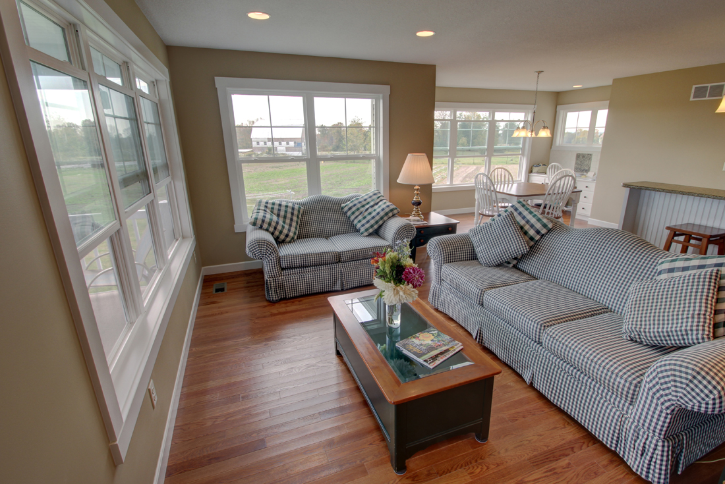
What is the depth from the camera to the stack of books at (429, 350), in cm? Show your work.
Opposite edges: (395, 344), (463, 346)
Physical size across the line of sight ≈ 35.7 cm
Size in the image = √((463 − 395)² + (346 − 344)²) = 68 px
Focal length ≈ 350 px
Depth = focal length × physical size ÷ size in the image = 350 × 35.7 ÷ 68 = 183.8 cm
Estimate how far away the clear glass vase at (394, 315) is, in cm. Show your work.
Opposite edges: (394, 304), (395, 328)
Physical size across the line of sight ≈ 14.7 cm
Size in the image = √((395 − 394)² + (328 − 304)²) = 24 px
Depth = focal length × physical size ÷ size in the image = 350 × 14.7 ÷ 24 = 214.4 cm
